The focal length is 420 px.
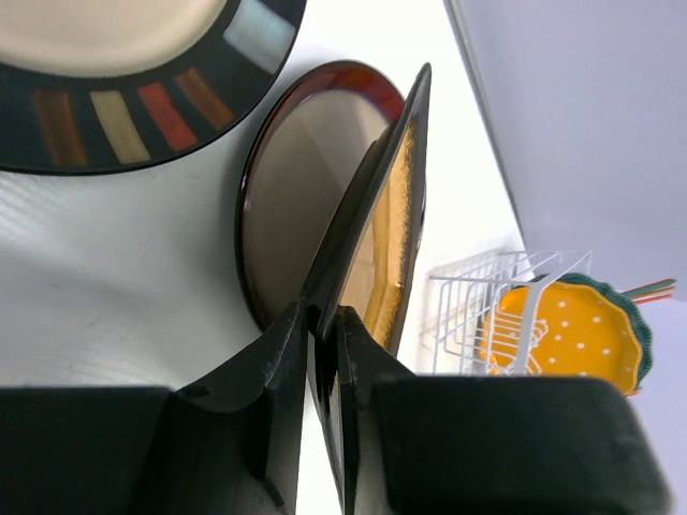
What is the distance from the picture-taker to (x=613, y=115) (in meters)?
0.450

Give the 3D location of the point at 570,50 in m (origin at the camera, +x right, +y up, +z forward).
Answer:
(0.226, 0.209, 0.405)

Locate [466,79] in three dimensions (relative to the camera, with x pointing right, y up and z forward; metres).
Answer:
(0.136, 0.197, 0.445)

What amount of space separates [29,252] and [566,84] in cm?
49.3

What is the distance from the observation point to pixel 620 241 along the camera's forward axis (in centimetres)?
66.0

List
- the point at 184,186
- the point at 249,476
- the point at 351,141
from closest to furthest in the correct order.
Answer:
the point at 249,476 → the point at 184,186 → the point at 351,141

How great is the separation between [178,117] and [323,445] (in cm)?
28.5

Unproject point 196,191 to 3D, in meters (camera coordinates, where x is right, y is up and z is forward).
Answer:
(-0.073, 0.037, 0.215)

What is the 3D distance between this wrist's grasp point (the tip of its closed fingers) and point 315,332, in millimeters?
15

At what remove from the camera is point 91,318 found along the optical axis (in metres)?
0.185

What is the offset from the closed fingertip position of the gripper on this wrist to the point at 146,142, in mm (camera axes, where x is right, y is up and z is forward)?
(-67, 63, 8)

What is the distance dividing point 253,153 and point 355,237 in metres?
0.102

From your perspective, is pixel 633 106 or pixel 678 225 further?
pixel 678 225

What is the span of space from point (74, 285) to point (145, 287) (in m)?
0.032

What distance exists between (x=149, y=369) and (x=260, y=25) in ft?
0.575

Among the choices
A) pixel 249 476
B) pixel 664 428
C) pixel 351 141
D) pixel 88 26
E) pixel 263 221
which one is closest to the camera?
pixel 249 476

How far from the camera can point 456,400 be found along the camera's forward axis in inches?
1.31

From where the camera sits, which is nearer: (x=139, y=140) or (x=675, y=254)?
(x=139, y=140)

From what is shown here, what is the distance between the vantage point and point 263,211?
24.0cm

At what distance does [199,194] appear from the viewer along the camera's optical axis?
21.7cm

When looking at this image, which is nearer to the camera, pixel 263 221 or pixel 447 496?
pixel 447 496

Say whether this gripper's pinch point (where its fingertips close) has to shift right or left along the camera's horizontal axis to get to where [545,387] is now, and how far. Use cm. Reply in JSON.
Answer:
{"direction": "right", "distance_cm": 2.2}

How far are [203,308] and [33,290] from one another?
8.2cm

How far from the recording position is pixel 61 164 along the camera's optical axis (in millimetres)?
137

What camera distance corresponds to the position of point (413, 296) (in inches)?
17.15

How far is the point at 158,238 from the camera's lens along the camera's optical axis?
203 mm

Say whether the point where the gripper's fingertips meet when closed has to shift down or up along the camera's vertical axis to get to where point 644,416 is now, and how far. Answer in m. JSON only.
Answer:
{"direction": "down", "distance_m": 0.249}
